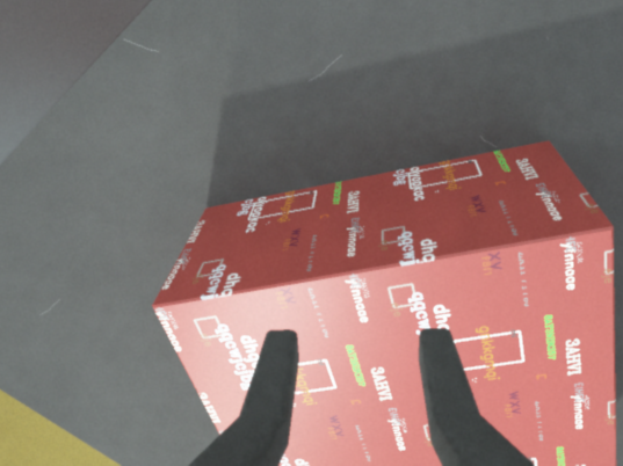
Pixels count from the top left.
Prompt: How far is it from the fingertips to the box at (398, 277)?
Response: 2.2 in

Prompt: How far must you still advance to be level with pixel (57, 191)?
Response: 5.0 in

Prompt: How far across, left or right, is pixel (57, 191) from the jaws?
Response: Left by 5.4 in

